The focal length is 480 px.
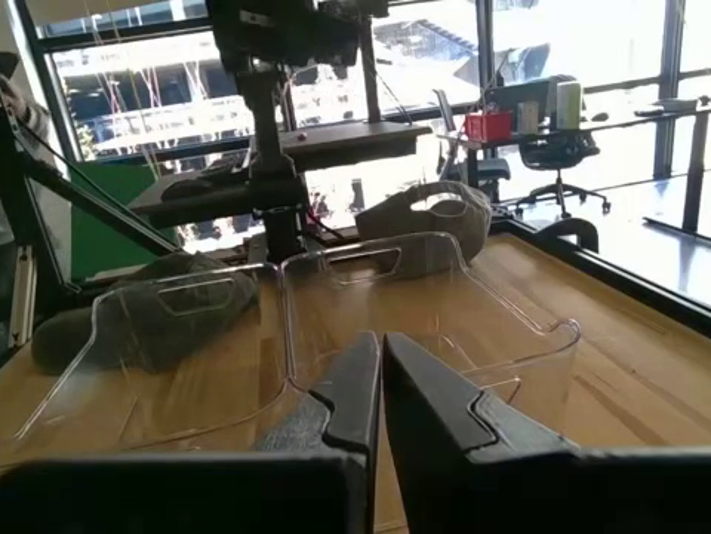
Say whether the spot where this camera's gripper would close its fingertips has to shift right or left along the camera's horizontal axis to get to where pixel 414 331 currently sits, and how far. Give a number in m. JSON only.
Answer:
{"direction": "right", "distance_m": 0.057}

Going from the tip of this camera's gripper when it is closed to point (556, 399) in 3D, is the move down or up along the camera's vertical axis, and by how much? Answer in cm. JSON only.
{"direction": "down", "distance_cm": 8.8}

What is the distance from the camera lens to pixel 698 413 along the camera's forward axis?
1.144 ft

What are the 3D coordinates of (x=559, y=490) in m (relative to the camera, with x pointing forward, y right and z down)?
(0.038, 0.016, 0.018)

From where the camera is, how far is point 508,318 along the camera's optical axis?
0.53 meters

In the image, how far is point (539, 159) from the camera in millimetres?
3066

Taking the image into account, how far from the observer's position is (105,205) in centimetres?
71.4

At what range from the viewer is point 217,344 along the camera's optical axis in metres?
0.55

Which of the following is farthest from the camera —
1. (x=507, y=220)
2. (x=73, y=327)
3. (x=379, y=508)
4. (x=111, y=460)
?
(x=507, y=220)

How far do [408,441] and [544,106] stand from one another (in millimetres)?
3292

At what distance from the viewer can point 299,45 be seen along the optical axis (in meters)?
0.47

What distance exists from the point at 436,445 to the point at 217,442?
363 mm

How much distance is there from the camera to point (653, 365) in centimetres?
41.0

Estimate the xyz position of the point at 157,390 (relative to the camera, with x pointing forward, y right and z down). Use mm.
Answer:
(473, -200, 125)

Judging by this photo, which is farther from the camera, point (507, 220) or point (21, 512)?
point (507, 220)

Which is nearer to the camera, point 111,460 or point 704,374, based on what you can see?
point 111,460

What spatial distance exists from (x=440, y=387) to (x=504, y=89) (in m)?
3.21

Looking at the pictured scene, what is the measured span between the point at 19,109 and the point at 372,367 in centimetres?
79.5

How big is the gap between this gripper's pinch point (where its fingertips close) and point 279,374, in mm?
383

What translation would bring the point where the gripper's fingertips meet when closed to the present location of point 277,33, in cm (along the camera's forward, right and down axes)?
(35.4, -8.3, -24.7)

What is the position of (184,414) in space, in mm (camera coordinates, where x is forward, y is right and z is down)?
(429, -156, 135)

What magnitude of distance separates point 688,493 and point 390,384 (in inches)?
2.35

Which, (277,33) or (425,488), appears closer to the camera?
(425,488)

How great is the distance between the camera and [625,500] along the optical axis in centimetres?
3.5

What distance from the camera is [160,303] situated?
0.52 meters

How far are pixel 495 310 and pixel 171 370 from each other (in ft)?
1.20

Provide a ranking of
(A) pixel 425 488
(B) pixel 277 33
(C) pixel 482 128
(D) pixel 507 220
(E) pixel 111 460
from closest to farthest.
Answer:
(E) pixel 111 460 → (A) pixel 425 488 → (B) pixel 277 33 → (D) pixel 507 220 → (C) pixel 482 128
